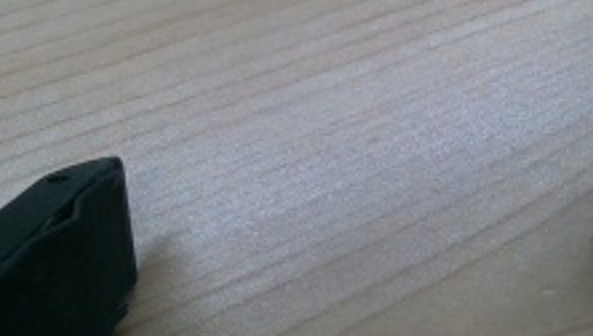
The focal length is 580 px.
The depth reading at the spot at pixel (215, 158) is 11.3 centimeters.
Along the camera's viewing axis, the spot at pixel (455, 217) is 10.5 centimeters out.
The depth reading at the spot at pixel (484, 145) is 11.1 centimeters.
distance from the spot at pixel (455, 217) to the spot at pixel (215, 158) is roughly 4.7 centimeters
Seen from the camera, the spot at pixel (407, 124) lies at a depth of 11.4 centimeters.
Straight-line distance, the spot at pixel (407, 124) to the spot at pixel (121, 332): 6.4 centimeters.
